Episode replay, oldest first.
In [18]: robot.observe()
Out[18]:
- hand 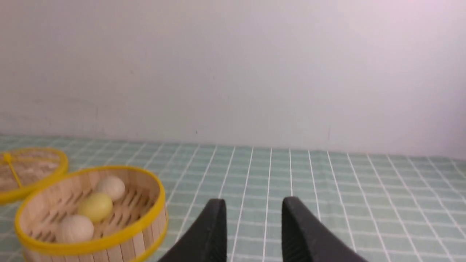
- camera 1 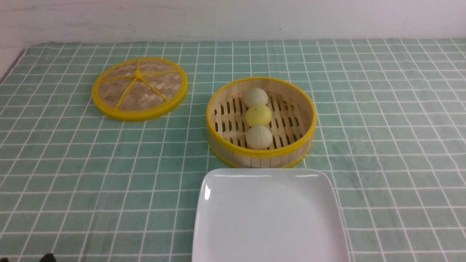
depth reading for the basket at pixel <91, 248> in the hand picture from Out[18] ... 44 centimeters
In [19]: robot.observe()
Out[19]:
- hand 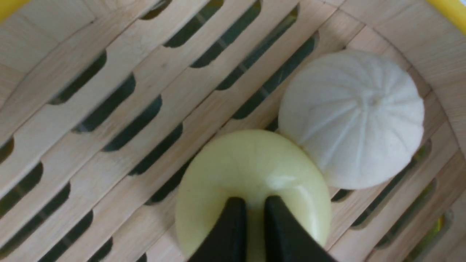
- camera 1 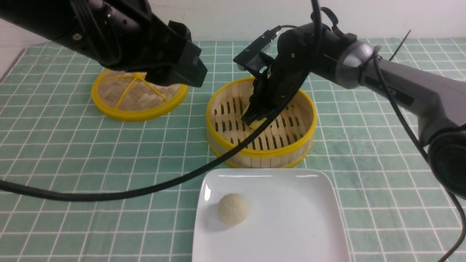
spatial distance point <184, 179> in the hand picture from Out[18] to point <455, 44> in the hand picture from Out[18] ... 64 centimeters
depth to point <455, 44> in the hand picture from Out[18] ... 69 centimeters
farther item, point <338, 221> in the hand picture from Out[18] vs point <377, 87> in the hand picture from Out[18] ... point <377, 87> in the hand picture from Out[18]
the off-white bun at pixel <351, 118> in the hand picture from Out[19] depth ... 11 centimeters
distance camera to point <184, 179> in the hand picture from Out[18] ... 71 centimeters
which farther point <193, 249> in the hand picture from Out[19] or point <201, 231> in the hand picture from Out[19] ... point <201, 231> in the hand picture from Out[19]
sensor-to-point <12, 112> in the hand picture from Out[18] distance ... 92 centimeters
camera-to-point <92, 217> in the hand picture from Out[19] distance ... 13 centimeters
